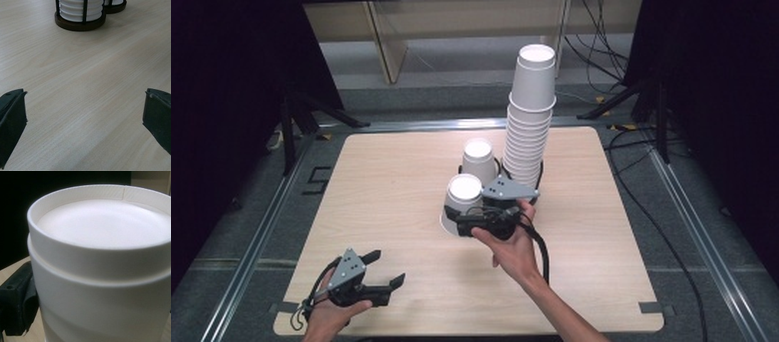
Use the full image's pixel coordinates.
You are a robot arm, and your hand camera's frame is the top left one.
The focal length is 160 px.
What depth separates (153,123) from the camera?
88 millimetres

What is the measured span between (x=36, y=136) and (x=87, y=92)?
3.17 inches

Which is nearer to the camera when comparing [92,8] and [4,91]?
[4,91]

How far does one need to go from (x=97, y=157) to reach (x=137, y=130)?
0.152 feet

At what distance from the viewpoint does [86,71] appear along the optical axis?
224mm

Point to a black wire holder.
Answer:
(80, 19)

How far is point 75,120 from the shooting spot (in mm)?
174

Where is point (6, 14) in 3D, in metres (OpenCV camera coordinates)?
(-0.260, -0.232, 0.483)

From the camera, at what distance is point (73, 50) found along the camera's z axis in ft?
0.88

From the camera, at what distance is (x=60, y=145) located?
0.516ft

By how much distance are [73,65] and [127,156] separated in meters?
0.15

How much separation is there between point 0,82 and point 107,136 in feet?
0.64

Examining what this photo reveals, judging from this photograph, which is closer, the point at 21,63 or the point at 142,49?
the point at 142,49

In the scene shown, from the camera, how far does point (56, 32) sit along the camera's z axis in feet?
1.07

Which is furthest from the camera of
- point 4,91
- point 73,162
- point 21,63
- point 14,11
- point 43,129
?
point 14,11

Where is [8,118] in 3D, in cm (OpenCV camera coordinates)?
(-3.8, 1.6, 7.3)

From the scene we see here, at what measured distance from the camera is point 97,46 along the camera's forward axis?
10.32 inches

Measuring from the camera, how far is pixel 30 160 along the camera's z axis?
0.497 feet
